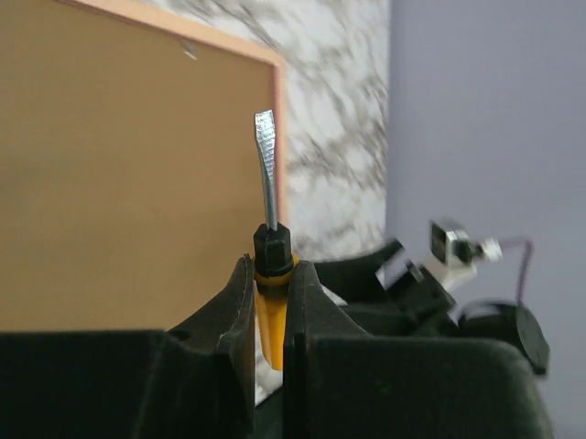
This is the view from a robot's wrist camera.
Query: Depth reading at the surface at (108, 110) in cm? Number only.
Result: 29.7
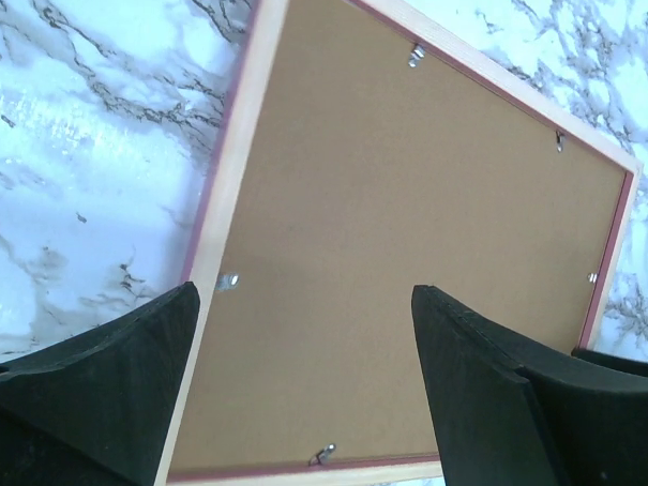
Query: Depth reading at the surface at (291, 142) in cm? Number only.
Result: 25.7
